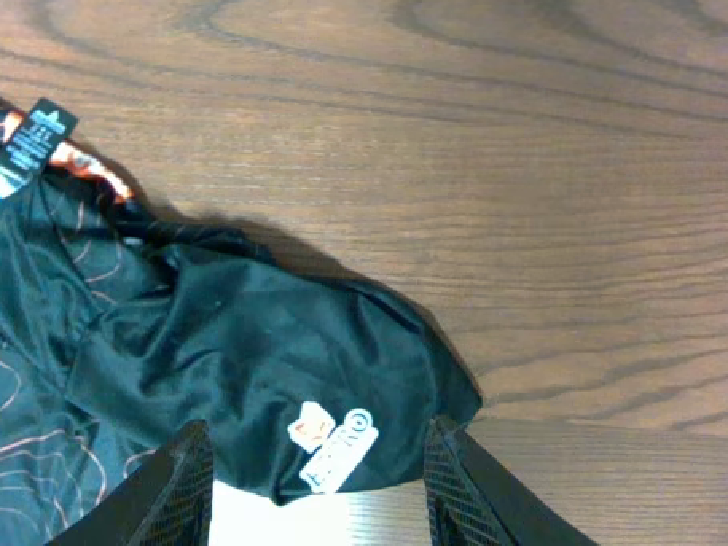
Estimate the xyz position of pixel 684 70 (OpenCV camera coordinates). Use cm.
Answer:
(20.1, -12.8, 34.3)

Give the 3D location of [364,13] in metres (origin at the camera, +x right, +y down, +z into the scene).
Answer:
(0.000, -0.166, 0.330)

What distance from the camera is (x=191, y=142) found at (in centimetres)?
33.0

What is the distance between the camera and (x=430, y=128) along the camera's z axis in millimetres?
338

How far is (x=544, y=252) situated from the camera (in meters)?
0.35

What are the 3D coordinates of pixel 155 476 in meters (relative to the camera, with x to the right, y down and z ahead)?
(-0.028, 0.028, 0.068)

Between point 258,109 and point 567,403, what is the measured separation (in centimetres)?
28.1

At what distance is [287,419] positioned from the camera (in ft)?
1.11

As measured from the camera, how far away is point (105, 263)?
30.5cm

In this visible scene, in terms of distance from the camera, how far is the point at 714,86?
0.34 m

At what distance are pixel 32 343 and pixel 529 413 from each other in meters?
0.33

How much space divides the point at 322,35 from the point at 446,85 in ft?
0.28

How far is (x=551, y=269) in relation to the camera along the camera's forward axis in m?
0.35

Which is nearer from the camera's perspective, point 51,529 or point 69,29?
point 69,29

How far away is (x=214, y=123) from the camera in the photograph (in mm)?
330

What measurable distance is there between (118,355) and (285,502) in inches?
5.83

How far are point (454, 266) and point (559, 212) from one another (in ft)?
0.25

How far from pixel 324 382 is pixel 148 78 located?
23.0 centimetres

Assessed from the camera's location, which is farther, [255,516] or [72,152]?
[255,516]

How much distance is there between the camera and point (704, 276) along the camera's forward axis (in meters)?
0.35
